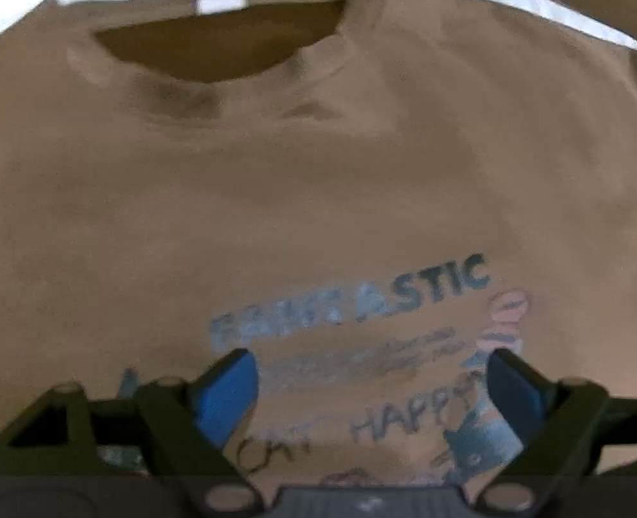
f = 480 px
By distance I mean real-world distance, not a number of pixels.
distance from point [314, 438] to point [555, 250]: 14cm.
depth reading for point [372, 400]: 17cm.
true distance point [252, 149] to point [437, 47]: 12cm.
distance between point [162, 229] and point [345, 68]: 12cm.
